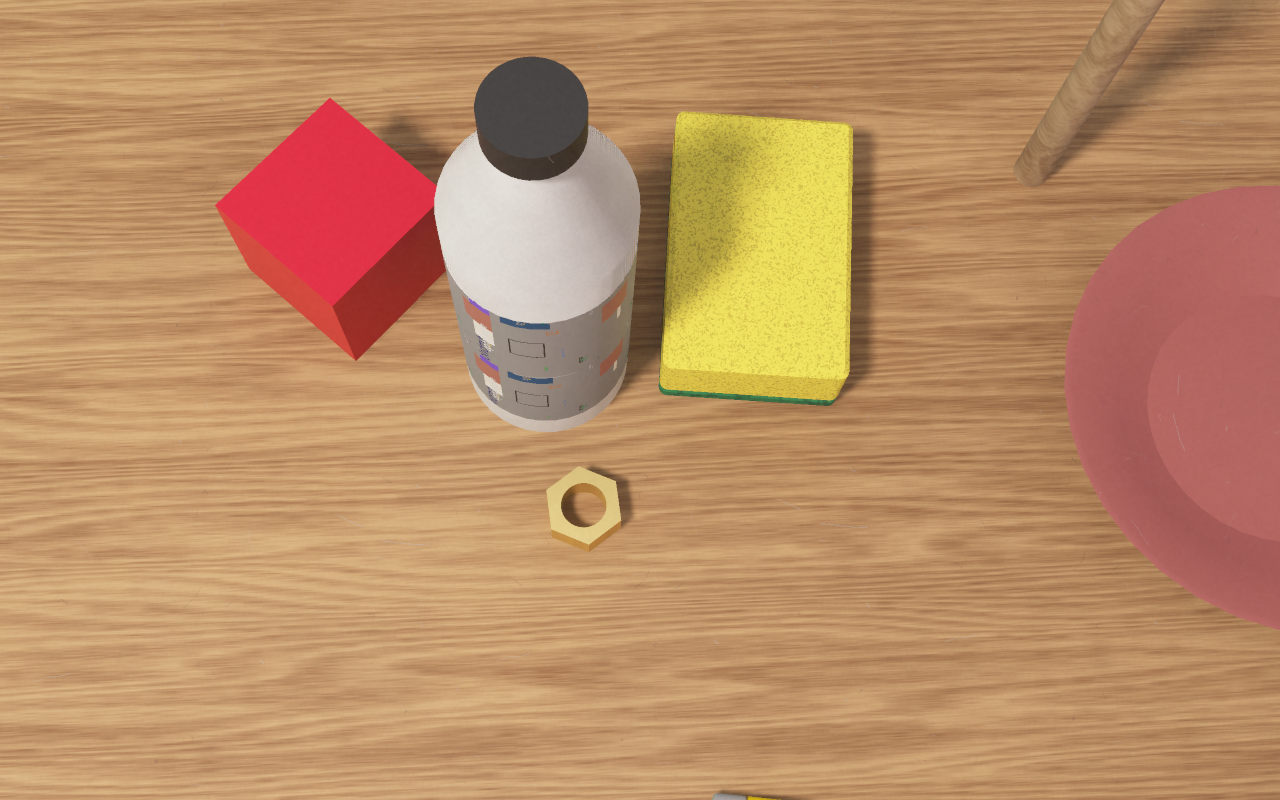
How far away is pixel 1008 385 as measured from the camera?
581mm

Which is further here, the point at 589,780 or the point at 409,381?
the point at 409,381

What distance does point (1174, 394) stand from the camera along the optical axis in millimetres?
578

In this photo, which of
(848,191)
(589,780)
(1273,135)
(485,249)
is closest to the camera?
(485,249)

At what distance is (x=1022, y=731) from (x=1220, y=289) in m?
0.194

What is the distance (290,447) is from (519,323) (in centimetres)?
14.6

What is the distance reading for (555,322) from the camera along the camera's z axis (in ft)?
1.503

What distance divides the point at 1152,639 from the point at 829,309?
171mm

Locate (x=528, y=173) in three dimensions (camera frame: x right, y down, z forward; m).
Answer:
(-0.030, -0.060, 0.396)

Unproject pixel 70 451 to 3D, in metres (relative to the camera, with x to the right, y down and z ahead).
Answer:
(-0.213, 0.019, 0.559)

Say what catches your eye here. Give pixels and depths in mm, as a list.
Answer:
- nut (588, 485): 551 mm
- sponge (758, 259): 556 mm

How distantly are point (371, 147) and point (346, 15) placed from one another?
0.110 metres

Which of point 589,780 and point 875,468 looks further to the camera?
point 875,468

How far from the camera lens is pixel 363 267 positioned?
524 mm

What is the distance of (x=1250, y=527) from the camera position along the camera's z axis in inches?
22.14

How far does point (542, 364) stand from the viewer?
0.494m

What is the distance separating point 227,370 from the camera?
57.1cm

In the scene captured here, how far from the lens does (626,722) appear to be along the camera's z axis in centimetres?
53.6
